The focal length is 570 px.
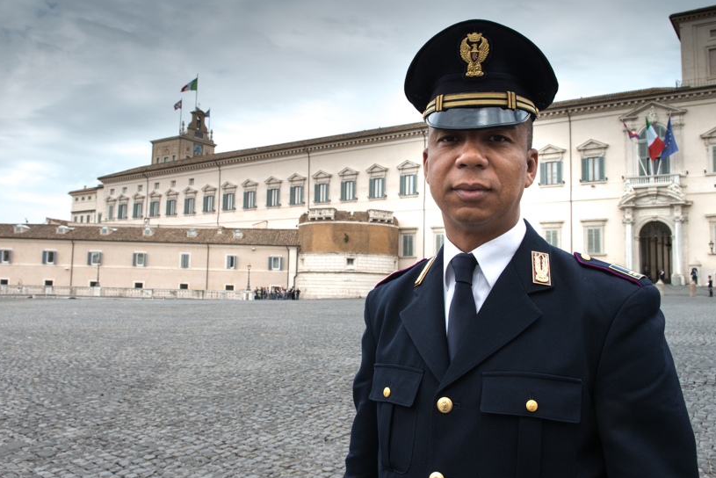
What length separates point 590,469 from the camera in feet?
4.42

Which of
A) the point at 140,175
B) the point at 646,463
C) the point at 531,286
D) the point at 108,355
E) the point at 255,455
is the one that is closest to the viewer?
the point at 646,463

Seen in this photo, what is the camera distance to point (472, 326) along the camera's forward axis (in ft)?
4.65

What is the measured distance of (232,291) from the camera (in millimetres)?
36439

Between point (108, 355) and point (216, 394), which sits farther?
point (108, 355)

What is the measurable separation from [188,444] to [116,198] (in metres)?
58.1

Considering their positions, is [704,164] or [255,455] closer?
[255,455]

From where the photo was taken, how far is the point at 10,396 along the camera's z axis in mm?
5791

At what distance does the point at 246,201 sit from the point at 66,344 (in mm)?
38387

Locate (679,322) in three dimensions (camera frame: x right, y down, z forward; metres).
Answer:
(7.16, 1.87, 12.99)

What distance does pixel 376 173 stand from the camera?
1618 inches

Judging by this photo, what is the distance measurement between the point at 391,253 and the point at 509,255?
36.6 meters

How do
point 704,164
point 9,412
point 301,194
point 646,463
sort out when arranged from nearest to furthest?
point 646,463 < point 9,412 < point 704,164 < point 301,194

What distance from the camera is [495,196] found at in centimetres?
142

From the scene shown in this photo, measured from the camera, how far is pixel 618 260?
31.0 metres

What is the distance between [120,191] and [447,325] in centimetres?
6080

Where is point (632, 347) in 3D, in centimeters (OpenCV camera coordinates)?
(61, 24, 130)

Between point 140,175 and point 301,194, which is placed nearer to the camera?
point 301,194

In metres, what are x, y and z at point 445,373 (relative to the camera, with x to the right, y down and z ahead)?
(0.21, 0.33, 1.41)

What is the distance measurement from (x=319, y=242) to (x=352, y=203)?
6.45 metres

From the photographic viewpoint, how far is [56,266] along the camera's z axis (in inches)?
1520

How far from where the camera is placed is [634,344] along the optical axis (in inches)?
51.3

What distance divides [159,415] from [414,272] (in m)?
4.20
